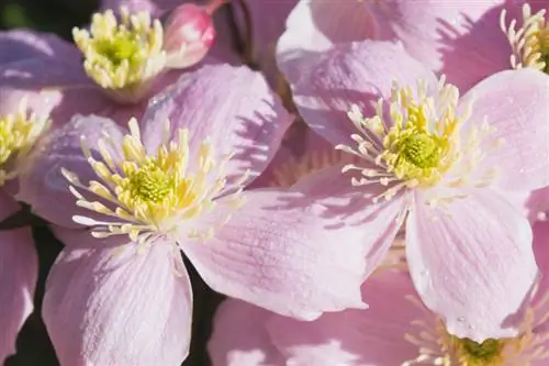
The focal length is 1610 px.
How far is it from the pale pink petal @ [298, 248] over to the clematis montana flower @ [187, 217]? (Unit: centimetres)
1.9 cm

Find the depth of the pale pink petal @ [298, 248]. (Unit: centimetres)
22.5 cm

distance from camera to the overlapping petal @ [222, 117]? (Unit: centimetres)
23.9 cm

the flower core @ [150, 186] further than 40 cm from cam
no

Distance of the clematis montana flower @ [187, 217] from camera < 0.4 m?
yes

